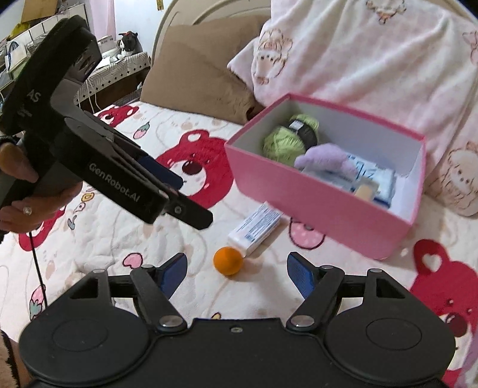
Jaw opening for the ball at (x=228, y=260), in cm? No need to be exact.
4 centimetres

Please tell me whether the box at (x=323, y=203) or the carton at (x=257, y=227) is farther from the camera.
The carton

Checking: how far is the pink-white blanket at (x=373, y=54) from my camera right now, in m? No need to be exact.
0.27 metres

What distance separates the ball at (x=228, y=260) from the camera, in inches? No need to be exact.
11 inches

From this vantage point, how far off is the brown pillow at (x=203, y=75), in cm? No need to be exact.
55 centimetres

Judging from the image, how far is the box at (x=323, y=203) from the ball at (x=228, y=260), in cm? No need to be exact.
14 centimetres

